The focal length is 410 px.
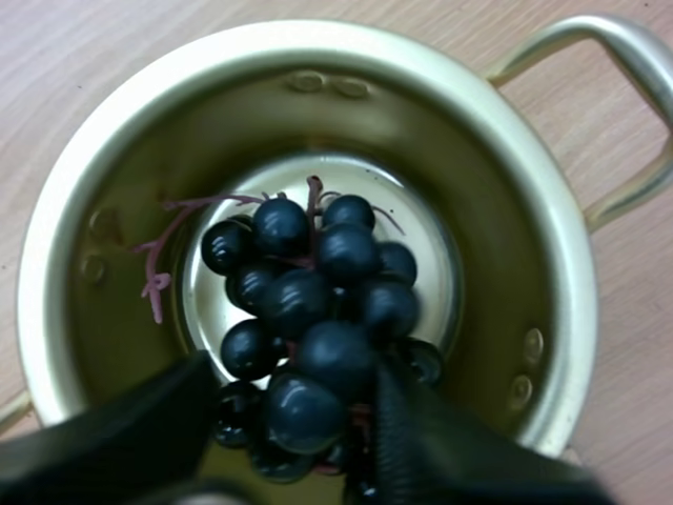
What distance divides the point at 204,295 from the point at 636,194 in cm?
16.2

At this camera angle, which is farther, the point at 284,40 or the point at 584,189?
the point at 584,189

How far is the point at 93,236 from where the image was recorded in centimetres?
12.8

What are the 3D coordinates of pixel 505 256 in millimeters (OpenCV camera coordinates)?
(56, 0, 136)

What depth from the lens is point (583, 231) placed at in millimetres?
109

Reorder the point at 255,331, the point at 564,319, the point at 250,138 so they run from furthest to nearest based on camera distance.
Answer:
the point at 250,138, the point at 255,331, the point at 564,319

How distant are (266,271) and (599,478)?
17.7cm

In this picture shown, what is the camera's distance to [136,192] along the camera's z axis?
0.14m

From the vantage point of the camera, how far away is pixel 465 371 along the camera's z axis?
15.9 cm

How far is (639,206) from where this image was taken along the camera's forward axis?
0.592ft

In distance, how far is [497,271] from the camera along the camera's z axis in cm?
14.3

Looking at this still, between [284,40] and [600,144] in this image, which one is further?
[600,144]

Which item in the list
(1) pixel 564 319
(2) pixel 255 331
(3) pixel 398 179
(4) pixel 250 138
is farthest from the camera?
(3) pixel 398 179

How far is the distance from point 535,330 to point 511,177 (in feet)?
0.15

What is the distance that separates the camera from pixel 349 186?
17.9cm

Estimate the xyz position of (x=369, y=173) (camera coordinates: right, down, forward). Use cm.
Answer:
(1.3, -3.7, 17.8)

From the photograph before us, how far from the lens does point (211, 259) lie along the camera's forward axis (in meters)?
0.15

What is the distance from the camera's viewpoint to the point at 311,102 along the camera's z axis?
0.453 ft

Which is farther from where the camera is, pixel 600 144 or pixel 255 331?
pixel 600 144

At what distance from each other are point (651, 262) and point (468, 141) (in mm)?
124

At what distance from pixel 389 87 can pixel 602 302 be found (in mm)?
140

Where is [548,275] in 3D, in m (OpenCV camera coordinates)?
(0.059, 0.005, 0.115)

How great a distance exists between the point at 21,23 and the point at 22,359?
0.16 metres
